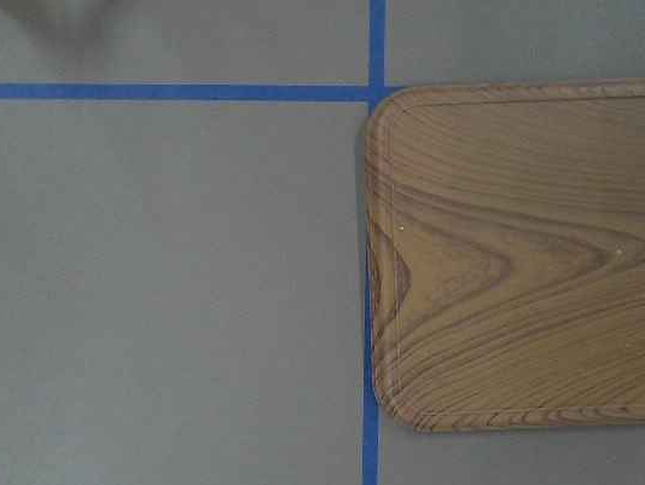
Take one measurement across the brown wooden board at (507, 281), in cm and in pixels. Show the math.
Physical size ≈ 21.2 cm
Opposite edges: (505, 84), (510, 425)
Size in pixels = √((510 - 505)² + (425 - 84)²) = 341 px
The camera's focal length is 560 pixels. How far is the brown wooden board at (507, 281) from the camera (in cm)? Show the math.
Distance from the camera = focal length · physical size / size in pixels = 560 · 21.2 / 341 = 34.8 cm
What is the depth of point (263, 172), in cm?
36.4
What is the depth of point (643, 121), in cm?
34.7
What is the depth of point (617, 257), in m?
0.348
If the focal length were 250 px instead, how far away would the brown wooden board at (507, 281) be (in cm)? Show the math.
Distance from the camera = focal length · physical size / size in pixels = 250 · 21.2 / 341 = 15.5 cm
